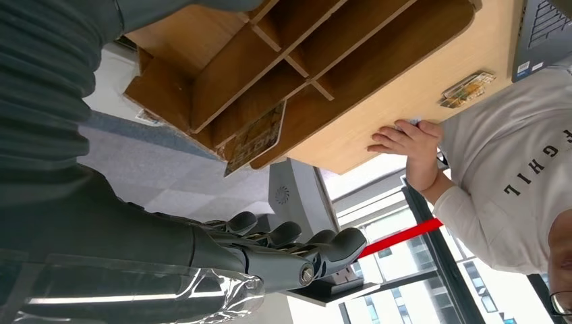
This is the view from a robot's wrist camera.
[request] Who's farther from the camera here, pixel [413, 289] or pixel [495, 277]?
[reply] pixel [413, 289]
[request] Estimate depth: pixel [428, 212]. [metres] Round it. Just the number.
[reply] 3.7
[request] How far away from the viewer does pixel [403, 133] sit (metres)? Round it. Just the number.
[reply] 0.6
[request] What's the additional depth of pixel [367, 304] compared with pixel [295, 201] (metres)? Round it. Just the number.
[reply] 2.5
[request] Where along the depth axis is pixel [412, 147], counting from the camera (metres)? Round it. Just the number.
[reply] 0.6
[request] Determine the distance from pixel [412, 147] to pixel [295, 201]. [metres] Round it. Just the number.
[reply] 0.9
[request] What's the 3D distance pixel [413, 289] to pixel [403, 133] (metres)? Round it. Just the number.
[reply] 3.7
